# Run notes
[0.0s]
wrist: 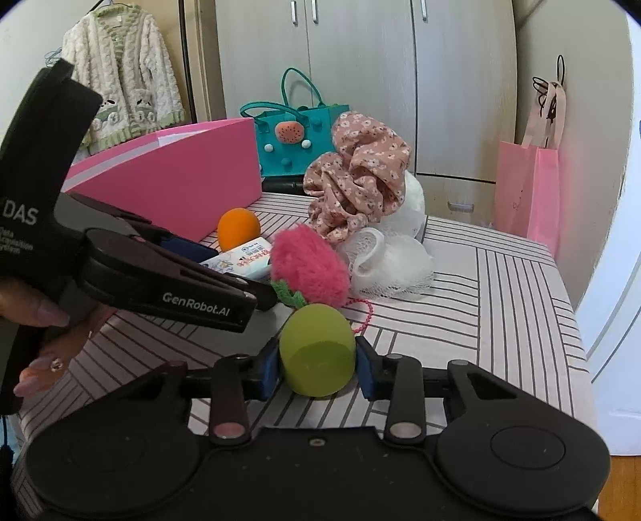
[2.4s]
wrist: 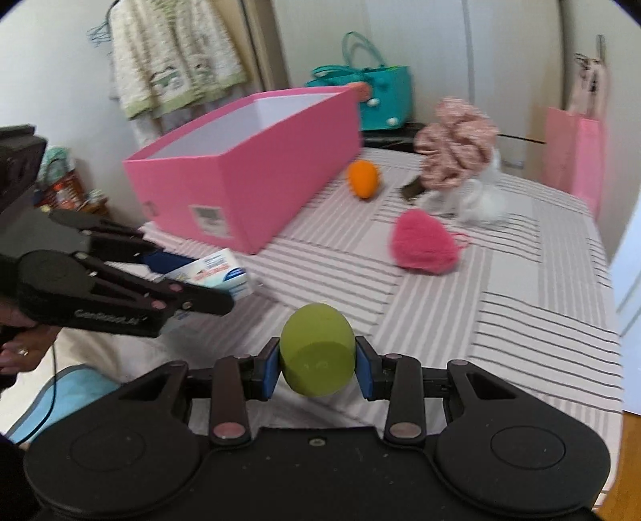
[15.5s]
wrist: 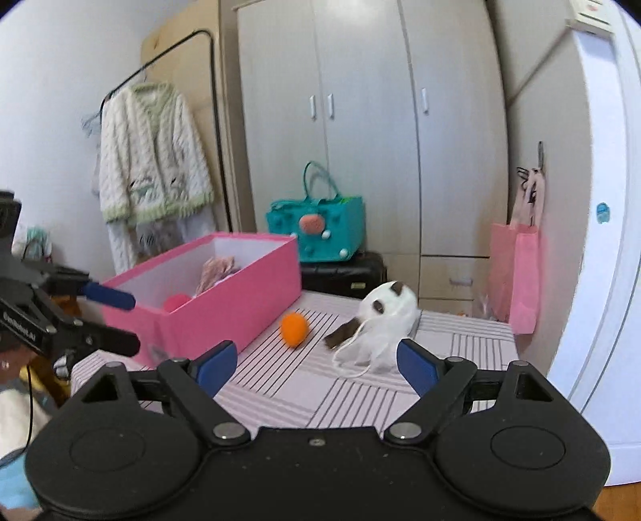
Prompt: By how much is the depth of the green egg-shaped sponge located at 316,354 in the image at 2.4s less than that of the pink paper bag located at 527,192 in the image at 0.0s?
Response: 38.5 cm

